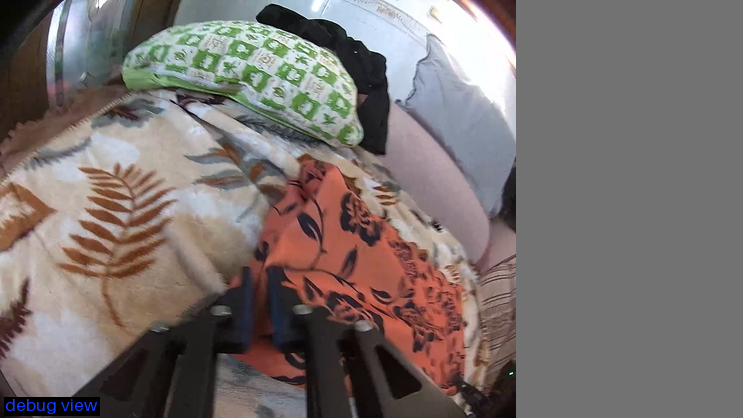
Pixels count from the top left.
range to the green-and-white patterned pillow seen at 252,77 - 0.262 m
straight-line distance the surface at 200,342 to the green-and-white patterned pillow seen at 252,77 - 0.345 m
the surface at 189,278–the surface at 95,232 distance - 0.104 m
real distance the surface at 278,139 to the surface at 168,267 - 0.269 m
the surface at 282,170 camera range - 0.277 m
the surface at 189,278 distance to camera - 0.153 m
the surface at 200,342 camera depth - 0.059 m
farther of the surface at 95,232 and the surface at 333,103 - the surface at 333,103
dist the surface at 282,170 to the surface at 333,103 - 0.153 m
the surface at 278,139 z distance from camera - 0.318 m
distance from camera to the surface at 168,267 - 0.151 m
